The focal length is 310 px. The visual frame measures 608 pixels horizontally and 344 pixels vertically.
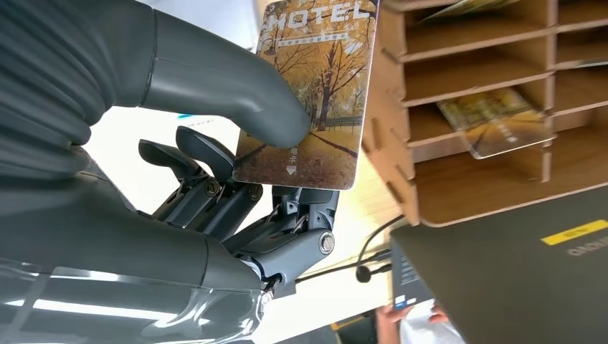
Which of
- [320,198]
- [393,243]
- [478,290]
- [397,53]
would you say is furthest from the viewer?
[393,243]

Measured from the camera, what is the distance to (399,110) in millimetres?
195

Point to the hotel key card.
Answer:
(308, 93)

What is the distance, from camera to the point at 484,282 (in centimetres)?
32.1

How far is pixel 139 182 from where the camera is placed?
307 millimetres

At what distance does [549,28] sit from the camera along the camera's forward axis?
0.196m

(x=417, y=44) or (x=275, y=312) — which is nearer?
(x=417, y=44)

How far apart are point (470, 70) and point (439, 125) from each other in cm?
4.4

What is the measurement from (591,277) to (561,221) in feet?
0.285

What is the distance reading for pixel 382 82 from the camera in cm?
21.1

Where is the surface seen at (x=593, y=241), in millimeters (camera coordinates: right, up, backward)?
(309, -70, -327)

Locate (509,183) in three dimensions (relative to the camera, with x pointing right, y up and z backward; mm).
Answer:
(157, -6, -233)

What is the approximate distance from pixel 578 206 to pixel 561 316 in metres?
0.179

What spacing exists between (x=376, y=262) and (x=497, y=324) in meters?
0.219

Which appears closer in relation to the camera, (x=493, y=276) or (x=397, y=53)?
(x=397, y=53)

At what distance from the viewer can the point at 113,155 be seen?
0.931 feet

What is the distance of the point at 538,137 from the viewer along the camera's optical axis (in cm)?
20.5

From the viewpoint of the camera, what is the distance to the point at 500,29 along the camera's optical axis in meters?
0.203
